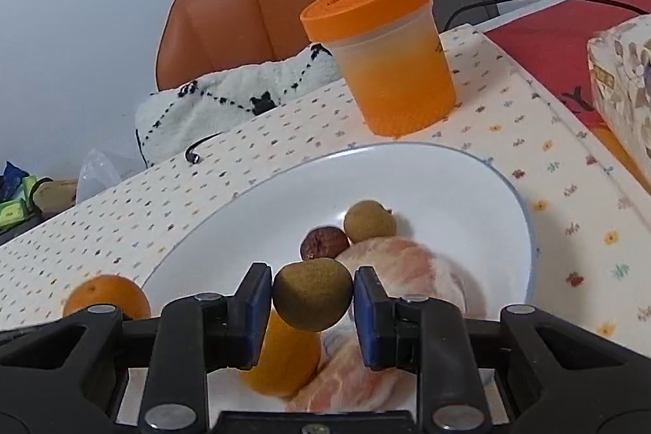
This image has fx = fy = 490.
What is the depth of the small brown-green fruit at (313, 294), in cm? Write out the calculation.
Actual size ~ 2.1 cm
Opposite edges: (313, 260), (313, 332)
Size in pixels = 332 - 260 = 72 px
Depth = focal length * actual size / size in pixels = 490 * 2.1 / 72 = 14.3 cm
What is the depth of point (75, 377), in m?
0.063
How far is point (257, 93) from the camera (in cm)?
87.2
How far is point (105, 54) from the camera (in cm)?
168.8
